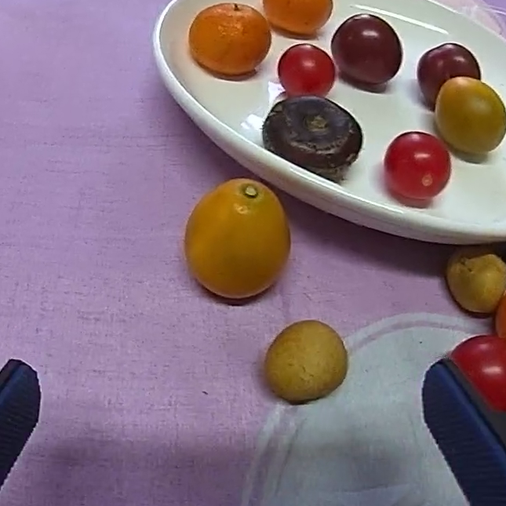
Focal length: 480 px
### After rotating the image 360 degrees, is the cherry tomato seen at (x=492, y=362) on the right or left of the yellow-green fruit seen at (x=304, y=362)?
right

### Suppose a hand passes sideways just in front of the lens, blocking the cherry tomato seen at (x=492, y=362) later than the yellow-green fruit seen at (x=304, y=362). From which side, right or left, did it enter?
left

